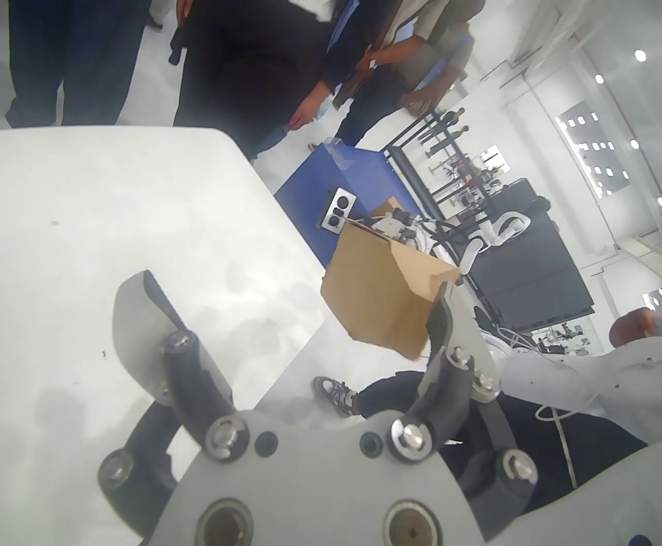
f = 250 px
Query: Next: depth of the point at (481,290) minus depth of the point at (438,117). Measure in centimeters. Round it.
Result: Estimated 264 cm.
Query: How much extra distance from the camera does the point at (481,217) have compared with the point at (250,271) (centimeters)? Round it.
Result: Close to 231 cm.
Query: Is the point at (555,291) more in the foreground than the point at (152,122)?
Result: Nope.
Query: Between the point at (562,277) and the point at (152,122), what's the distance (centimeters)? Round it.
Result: It comes to 514 cm.
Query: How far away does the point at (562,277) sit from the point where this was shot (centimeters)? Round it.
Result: Maybe 351 cm.
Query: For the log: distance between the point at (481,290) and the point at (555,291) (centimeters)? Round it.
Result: ~101 cm
